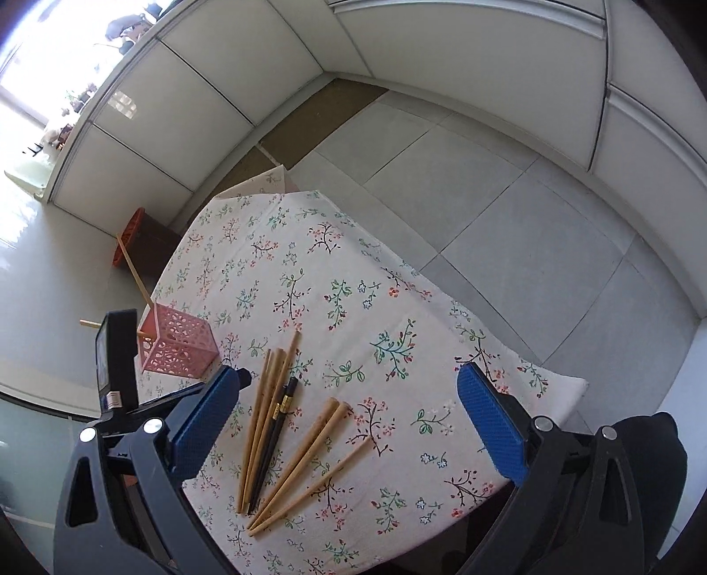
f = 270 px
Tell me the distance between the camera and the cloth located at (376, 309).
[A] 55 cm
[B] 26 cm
B
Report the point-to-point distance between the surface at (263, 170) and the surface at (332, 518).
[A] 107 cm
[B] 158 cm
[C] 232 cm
A
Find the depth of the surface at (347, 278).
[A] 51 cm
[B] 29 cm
B
